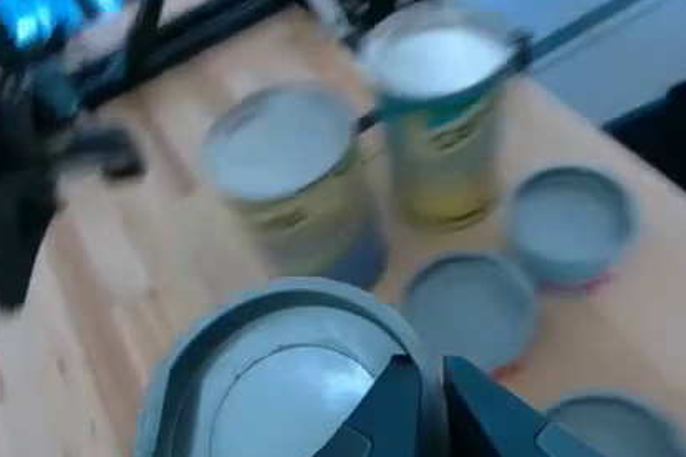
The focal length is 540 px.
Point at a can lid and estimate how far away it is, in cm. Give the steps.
Position in the image: (434, 50)
Endpoints: (373, 77), (497, 21)
Size in the image = √((497 − 373)² + (77 − 21)²) = 136 px
Real size ≈ 6.5 cm
Depth = focal length × real size ÷ size in the image = 540 × 6.5 ÷ 136 = 25.8 cm
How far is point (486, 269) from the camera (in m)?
0.265
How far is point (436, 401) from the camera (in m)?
0.092
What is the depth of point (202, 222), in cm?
54.0
